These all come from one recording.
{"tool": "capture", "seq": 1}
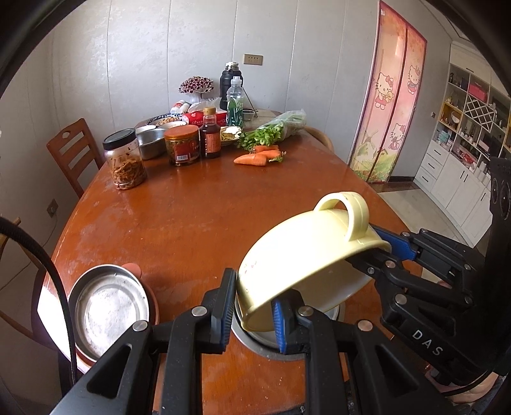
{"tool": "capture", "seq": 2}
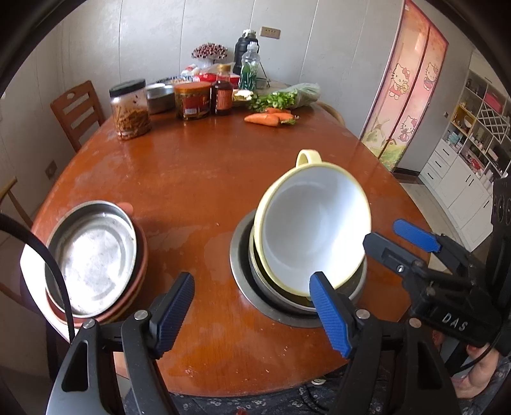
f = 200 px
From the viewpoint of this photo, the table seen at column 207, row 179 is 31 centimetres away.
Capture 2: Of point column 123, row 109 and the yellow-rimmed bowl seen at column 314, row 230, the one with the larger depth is point column 123, row 109.
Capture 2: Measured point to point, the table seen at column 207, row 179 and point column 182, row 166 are 6 centimetres apart.
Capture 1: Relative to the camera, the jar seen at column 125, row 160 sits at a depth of 38 centimetres.
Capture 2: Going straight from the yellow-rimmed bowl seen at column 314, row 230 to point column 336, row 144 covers 40 centimetres.
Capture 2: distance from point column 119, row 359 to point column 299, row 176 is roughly 25 centimetres
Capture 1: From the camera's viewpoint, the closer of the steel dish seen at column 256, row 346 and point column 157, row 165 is the steel dish seen at column 256, row 346.
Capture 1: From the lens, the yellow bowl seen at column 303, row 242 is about 9 centimetres away.
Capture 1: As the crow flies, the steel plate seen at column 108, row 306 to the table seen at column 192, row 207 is 25 centimetres.
